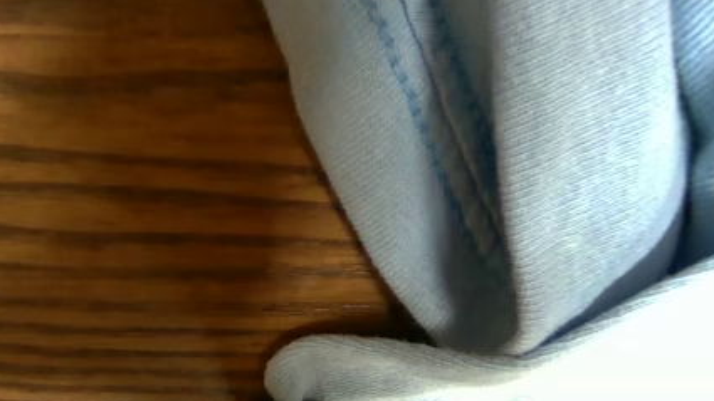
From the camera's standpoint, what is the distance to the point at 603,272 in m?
0.08

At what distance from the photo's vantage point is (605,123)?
0.243 ft

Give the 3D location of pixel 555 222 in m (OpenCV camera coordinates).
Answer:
(0.027, 0.003, 0.078)

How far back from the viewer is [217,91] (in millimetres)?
75

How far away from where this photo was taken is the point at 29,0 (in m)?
0.07

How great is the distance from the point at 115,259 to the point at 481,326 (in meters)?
0.06

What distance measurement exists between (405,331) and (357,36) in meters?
0.05

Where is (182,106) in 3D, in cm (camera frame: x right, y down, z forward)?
(-2.5, -1.3, 7.5)

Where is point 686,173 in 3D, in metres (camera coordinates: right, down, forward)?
(0.045, -0.004, 0.081)

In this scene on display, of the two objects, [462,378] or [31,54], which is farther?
[462,378]

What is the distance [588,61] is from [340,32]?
3.1 centimetres

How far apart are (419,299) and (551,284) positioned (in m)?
0.02

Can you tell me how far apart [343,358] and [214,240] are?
0.094 ft

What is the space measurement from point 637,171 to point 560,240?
1.3cm

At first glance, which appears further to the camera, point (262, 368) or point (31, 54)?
point (262, 368)

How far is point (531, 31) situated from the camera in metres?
0.07

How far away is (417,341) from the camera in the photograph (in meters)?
0.09

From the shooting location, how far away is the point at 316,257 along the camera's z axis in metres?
0.09

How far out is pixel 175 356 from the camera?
87 millimetres

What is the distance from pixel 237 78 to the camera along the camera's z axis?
75 millimetres
